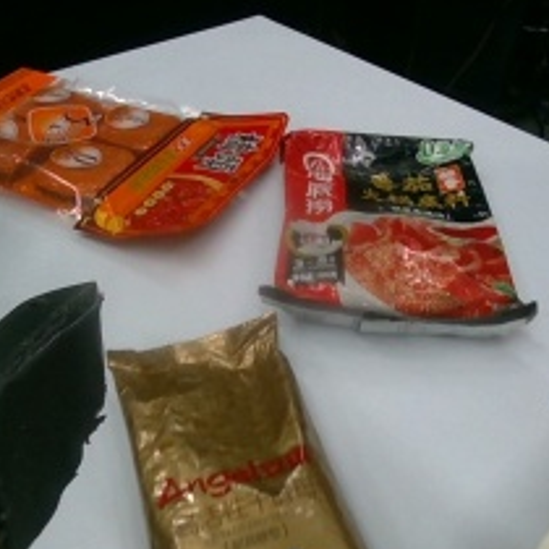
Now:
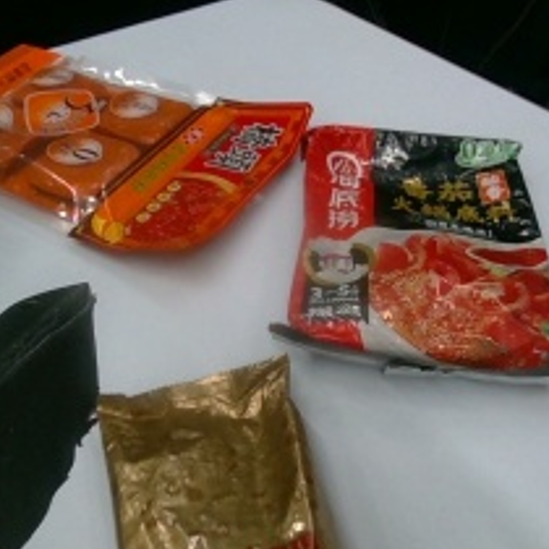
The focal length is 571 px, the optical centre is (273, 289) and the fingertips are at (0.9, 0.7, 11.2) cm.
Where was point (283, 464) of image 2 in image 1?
[276, 399]
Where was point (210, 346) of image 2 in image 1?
[206, 316]
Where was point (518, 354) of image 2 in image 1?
[473, 306]
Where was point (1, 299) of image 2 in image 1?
[16, 283]
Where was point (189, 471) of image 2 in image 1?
[195, 406]
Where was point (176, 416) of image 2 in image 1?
[179, 369]
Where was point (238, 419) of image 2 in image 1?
[234, 370]
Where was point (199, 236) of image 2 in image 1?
[192, 224]
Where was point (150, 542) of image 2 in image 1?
[164, 460]
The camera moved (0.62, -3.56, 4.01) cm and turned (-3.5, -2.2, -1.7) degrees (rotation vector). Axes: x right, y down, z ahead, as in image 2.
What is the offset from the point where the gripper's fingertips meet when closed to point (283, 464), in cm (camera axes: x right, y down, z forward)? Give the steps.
In image 1: (276, 399)
Lens distortion: small
With the camera's turn undone = (276, 399) rotated by (3.5, 2.2, 1.7) degrees = (295, 364)
Parallax in y = 364 - 464 = -100 px
Pixels from centre = 364 - 289 = 75 px
Depth = (focal length × move down - pixels from centre × move ahead) / parallax = (571 × (-3.56) - 75 × 4.01) / (-100) = (-2032.76 - 300.75) / (-100) = -2333.51 / (-100) = 23.3 cm
Right of the camera = (x - centre x) × depth / focal length = (283 - 273) × 23.3 / 571 = 0.4 cm
Down from the camera = (y - centre y) × depth / focal length = (464 - 289) × 23.3 / 571 = 7.1 cm
Offset = (right, down, depth) - fingertips = (0.4, 7.1, 23.3) - (0.9, 0.7, 11.2) = (-0.5, 6.4, 12.1) cm
Between the fingers? no
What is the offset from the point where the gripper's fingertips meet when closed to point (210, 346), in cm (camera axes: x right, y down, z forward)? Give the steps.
In image 1: (206, 316)
Lens distortion: small
With the camera's turn undone = (206, 316) rotated by (3.5, 2.2, 1.7) degrees = (228, 279)
Parallax in y = 279 - 346 = -67 px
Pixels from centre = 279 - 289 = -10 px
Depth = (focal length × move down - pixels from centre × move ahead) / parallax = (571 × (-3.56) - (-10) × 4.01) / (-67) = (-2032.76 - (-40.1)) / (-67) = -1992.66 / (-67) = 29.7 cm
Right of the camera = (x - centre x) × depth / focal length = (210 - 273) × 29.7 / 571 = -3.3 cm
Down from the camera = (y - centre y) × depth / focal length = (346 - 289) × 29.7 / 571 = 3.0 cm
Offset = (right, down, depth) - fingertips = (-3.3, 3.0, 29.7) - (0.9, 0.7, 11.2) = (-4.2, 2.3, 18.5) cm
Between the fingers? no
